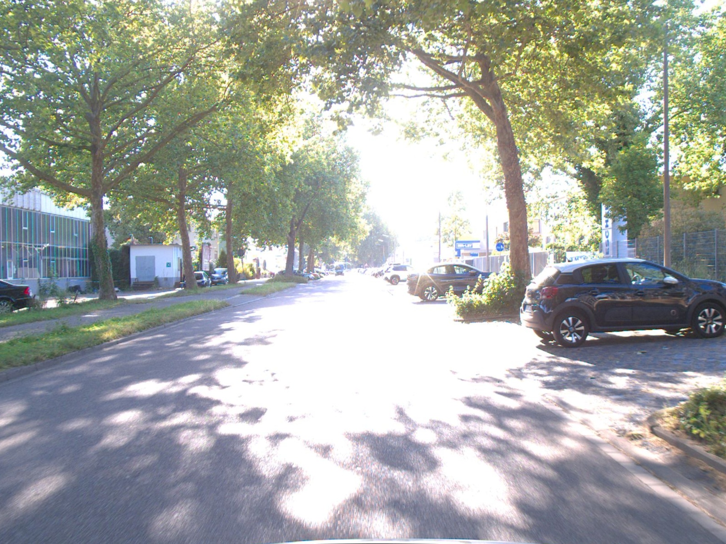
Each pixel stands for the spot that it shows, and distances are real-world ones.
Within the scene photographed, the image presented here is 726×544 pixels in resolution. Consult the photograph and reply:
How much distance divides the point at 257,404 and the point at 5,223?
51.0 m

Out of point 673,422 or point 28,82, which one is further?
point 28,82

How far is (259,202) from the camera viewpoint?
54.1 m

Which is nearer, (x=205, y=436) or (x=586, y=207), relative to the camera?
(x=205, y=436)

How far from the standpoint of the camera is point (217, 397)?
8.34 metres

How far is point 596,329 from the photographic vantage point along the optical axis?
1313cm

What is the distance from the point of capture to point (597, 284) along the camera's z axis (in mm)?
13137

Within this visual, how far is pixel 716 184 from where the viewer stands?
167ft

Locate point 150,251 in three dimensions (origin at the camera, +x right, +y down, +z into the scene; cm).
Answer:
(-1955, -178, 6773)

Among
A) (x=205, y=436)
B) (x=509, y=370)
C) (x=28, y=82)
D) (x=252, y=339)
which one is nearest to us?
(x=205, y=436)

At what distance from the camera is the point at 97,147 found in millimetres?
29331

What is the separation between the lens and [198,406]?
7769 millimetres

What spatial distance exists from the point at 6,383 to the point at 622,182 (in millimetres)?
31488

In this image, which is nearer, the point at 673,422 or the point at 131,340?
the point at 673,422

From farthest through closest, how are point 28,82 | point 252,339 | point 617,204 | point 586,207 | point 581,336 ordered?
point 586,207, point 617,204, point 28,82, point 252,339, point 581,336

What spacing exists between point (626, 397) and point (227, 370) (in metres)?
5.44

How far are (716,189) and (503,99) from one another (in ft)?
121

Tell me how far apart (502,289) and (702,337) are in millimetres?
7630

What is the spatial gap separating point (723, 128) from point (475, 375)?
149ft

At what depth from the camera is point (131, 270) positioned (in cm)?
6776

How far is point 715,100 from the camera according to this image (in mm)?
40911

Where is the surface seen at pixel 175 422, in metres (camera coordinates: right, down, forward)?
(-1.78, 1.37, 7.01)

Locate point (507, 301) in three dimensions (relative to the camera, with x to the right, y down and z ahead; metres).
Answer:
(3.99, 0.78, 20.13)
